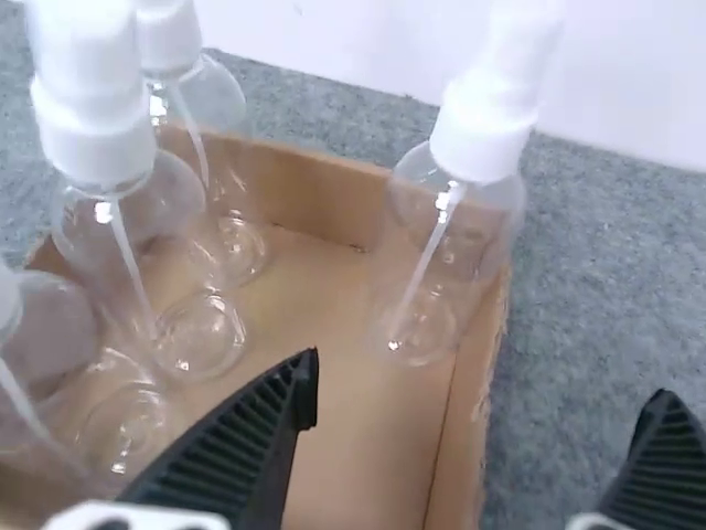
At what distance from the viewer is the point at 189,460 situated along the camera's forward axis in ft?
0.28

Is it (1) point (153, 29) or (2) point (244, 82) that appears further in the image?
(2) point (244, 82)

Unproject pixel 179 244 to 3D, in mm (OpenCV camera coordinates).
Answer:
(-90, -10, 243)

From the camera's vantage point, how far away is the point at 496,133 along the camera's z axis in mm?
124

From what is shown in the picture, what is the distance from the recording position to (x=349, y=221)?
0.23m

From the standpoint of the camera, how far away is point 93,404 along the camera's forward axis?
0.626 ft

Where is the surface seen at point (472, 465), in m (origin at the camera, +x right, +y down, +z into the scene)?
(0.032, 0.059, 0.147)

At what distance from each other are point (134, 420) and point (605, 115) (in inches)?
11.44

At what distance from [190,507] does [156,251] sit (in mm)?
181

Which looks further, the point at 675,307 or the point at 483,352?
the point at 675,307

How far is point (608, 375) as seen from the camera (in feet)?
0.72

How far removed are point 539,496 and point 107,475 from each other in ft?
0.52

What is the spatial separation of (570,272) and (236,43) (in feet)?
0.84

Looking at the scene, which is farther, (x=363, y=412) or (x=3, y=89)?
(x=3, y=89)

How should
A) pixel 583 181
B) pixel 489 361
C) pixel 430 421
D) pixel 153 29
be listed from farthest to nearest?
pixel 583 181 → pixel 430 421 → pixel 489 361 → pixel 153 29

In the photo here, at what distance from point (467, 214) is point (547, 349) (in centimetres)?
10.7

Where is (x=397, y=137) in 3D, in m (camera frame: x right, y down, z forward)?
(0.020, -0.077, 0.298)

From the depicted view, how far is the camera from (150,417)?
18.9cm

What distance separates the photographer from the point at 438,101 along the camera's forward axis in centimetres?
31.5

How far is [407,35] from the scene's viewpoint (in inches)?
11.47

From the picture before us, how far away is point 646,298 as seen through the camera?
24.6 centimetres

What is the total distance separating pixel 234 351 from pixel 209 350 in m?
0.01

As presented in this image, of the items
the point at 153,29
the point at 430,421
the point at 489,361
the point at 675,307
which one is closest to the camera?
the point at 153,29
